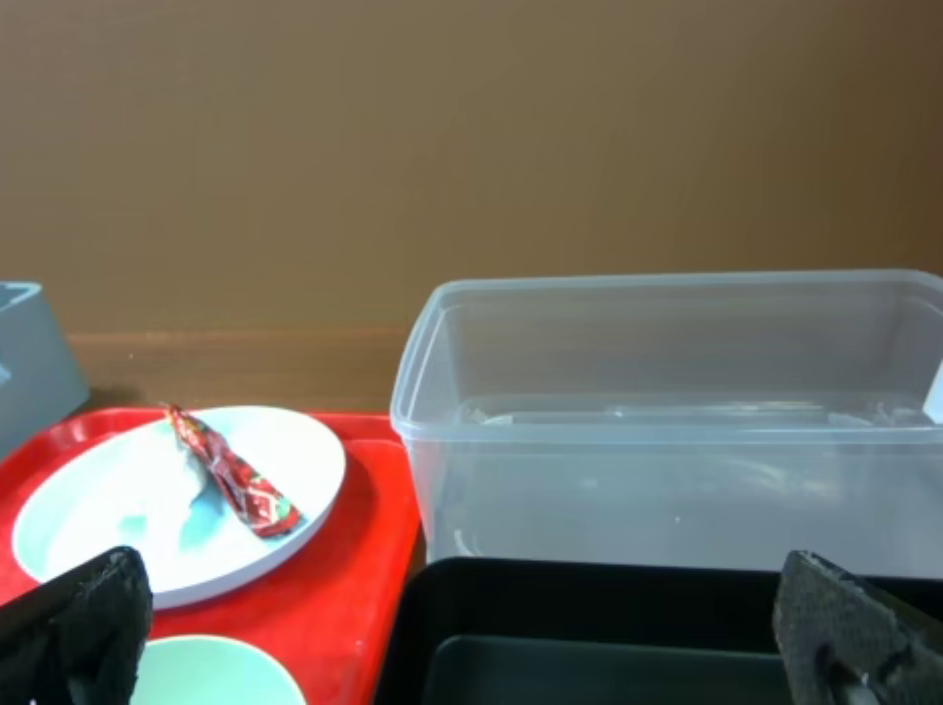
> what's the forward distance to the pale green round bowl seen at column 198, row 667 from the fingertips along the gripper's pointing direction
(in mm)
106 millimetres
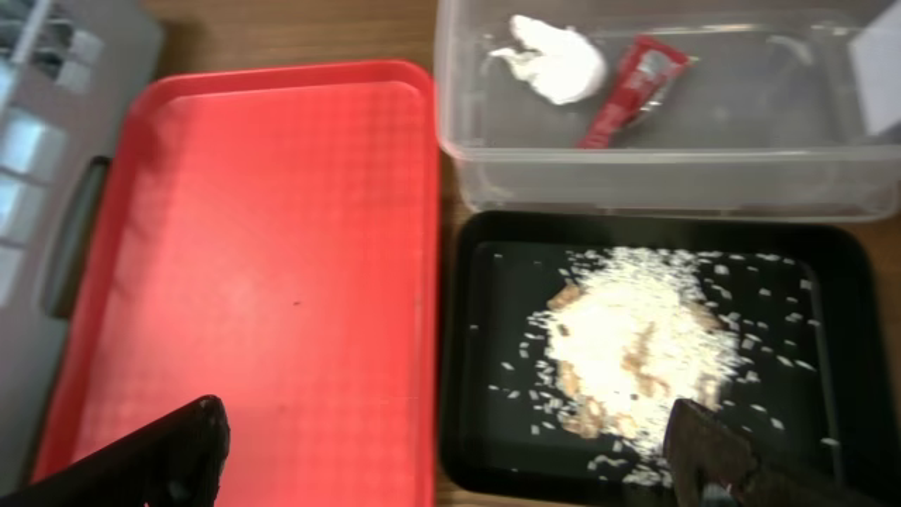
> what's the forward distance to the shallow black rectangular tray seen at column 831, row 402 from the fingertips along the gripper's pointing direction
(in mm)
163 millimetres
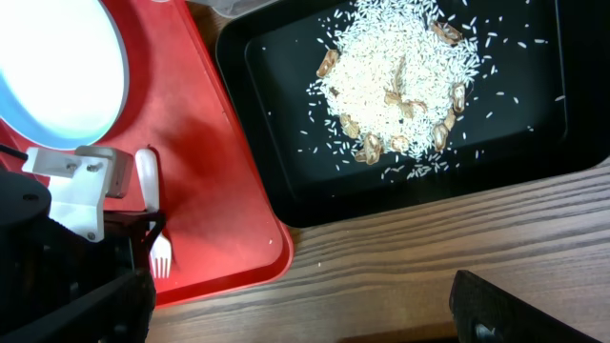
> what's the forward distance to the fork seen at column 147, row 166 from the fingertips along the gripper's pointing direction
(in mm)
233 millimetres
